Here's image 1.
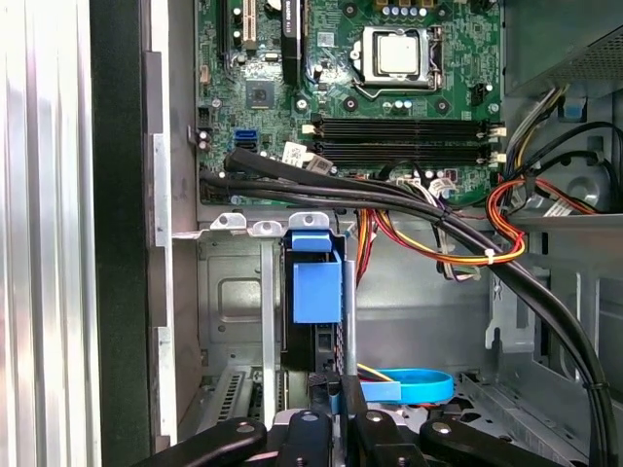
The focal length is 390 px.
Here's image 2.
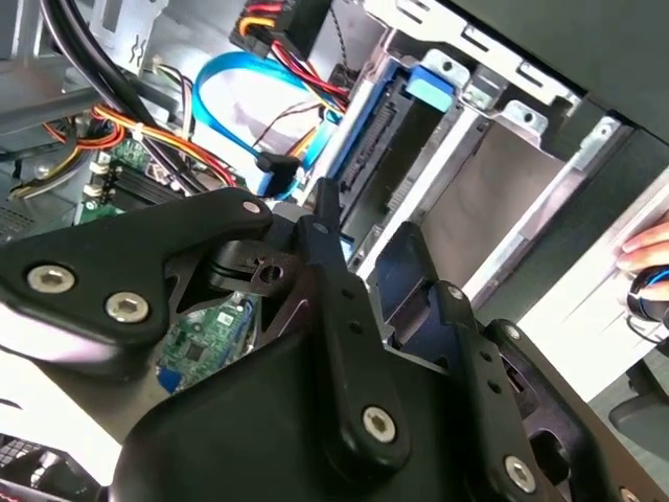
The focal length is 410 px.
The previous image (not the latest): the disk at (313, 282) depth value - 168 mm.
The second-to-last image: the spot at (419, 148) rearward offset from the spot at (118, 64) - 162 mm.
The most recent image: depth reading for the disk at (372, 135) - 164 mm.
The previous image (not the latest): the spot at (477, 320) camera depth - 339 mm.
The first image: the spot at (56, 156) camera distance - 311 mm.
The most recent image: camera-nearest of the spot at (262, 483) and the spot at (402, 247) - The spot at (262, 483).
